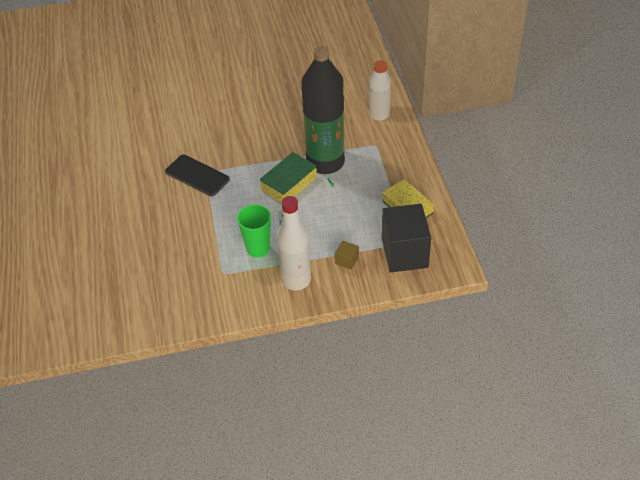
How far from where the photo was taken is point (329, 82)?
1.88 meters

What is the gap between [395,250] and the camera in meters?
1.83

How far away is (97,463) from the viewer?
2.61 metres

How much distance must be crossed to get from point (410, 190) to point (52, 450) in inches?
53.63

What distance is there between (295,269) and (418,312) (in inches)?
46.18

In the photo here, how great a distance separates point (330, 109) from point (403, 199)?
0.809 ft

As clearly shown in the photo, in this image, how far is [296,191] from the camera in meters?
2.02

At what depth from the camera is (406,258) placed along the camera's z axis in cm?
185.1

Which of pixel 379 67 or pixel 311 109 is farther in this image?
pixel 379 67

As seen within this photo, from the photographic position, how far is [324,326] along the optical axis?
2.89 metres

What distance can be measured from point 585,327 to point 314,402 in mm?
874

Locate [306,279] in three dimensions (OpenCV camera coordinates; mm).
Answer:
(-27, 79, 1848)

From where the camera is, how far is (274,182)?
2003mm

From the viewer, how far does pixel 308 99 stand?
1915 millimetres

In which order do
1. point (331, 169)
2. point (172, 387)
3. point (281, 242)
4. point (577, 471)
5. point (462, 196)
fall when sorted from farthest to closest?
point (462, 196) > point (172, 387) > point (577, 471) > point (331, 169) > point (281, 242)

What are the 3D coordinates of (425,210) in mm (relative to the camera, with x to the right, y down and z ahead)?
(223, -62, 1948)

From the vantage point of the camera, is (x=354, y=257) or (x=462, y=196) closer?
(x=354, y=257)

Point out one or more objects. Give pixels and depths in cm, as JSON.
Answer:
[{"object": "box", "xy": [406, 237], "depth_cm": 181.2}, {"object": "sponge", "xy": [288, 177], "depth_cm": 201.2}]
